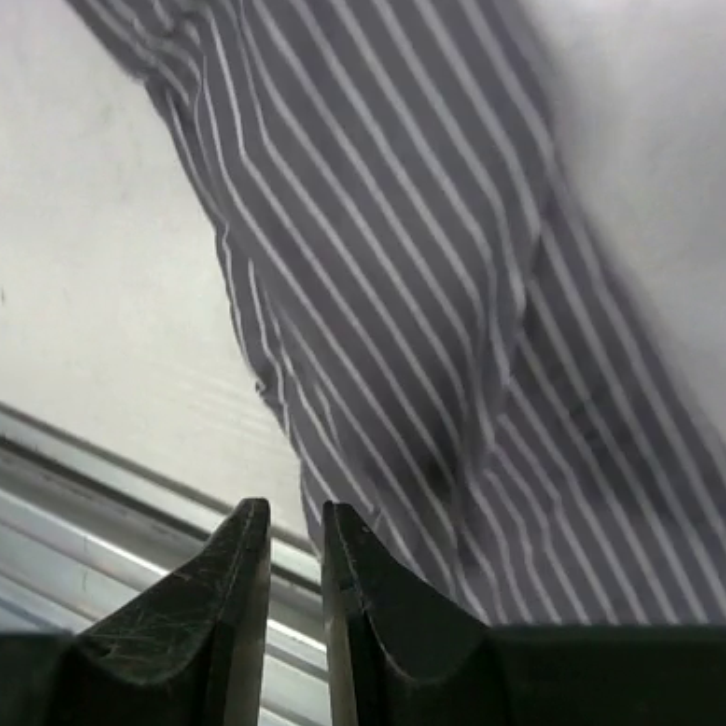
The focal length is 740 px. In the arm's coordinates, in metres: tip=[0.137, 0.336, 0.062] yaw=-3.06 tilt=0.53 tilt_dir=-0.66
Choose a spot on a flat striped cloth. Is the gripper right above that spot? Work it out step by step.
Flat striped cloth: at (413, 265)
Where the gripper would land: (366, 388)
Gap right in the image ≈ 0.009 m
Gap up in the image ≈ 0.033 m
Image right, in the arm's axes = (cos(yaw), sin(yaw)) = (cos(-3.06), sin(-3.06)) = (-0.997, -0.082)
Image up, in the arm's axes = (-sin(yaw), cos(yaw)) = (0.082, -0.997)
Move = gap right · image right + gap up · image up = 0.009 · (-0.997, -0.082) + 0.033 · (0.082, -0.997) = (-0.006, -0.034) m
New position = tip + move = (0.137, 0.336) + (-0.006, -0.034) = (0.131, 0.302) m
Length of the move = √((-0.006)² + (-0.034)²) = 0.035 m
Lined up (within 0.02 m)? 0.035 ≥ 0.02, so no
